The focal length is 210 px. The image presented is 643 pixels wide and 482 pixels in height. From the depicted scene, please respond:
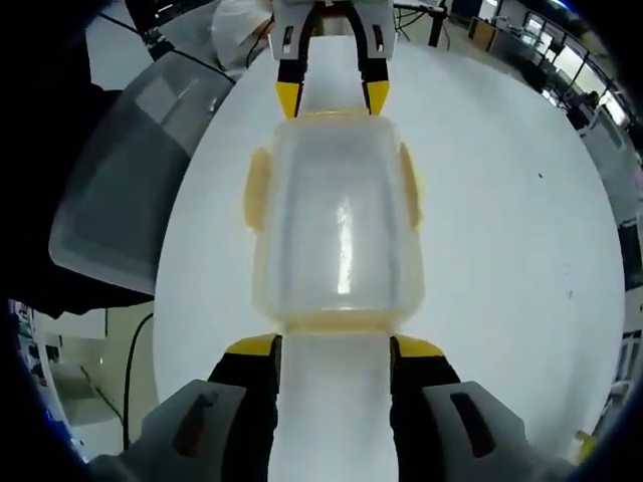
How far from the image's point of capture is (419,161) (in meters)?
0.229

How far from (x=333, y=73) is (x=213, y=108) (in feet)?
0.797

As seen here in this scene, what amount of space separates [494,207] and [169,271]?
1.365 ft

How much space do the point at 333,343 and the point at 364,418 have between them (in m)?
0.087

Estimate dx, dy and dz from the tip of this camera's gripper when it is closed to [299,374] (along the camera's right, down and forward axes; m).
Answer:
(-0.038, 0.065, 0.044)

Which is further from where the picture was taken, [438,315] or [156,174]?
[156,174]

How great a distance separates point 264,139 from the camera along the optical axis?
0.841 ft

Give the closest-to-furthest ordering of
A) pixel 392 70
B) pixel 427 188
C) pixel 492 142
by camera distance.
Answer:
pixel 427 188 → pixel 492 142 → pixel 392 70

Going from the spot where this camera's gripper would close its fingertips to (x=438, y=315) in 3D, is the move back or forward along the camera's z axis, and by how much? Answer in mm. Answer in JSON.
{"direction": "forward", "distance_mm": 50}

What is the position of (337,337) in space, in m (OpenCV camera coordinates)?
(0.007, 0.084, 0.180)

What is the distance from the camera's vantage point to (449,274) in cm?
18.8

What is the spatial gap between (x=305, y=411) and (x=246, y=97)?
46.7 cm

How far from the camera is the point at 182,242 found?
0.727 feet

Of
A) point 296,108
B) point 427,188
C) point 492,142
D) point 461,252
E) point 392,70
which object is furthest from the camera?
point 392,70

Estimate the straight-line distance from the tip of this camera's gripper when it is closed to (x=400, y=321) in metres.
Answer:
0.077

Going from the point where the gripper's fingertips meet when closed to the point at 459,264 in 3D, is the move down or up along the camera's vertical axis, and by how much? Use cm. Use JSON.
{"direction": "up", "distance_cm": 3.5}

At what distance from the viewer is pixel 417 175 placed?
0.731ft

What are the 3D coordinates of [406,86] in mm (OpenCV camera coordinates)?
(136, -278, 280)

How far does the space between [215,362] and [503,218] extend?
376 mm

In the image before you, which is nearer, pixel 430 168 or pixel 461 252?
pixel 461 252

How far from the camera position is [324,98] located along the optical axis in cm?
27.3

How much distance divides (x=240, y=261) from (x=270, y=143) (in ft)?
0.524

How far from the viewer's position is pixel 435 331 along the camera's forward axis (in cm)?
17.4

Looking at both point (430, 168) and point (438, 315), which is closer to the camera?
point (438, 315)

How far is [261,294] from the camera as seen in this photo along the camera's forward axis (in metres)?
0.196

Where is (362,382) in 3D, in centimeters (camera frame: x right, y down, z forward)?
(3.1, 12.6, 16.6)

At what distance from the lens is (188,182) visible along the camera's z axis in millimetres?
250
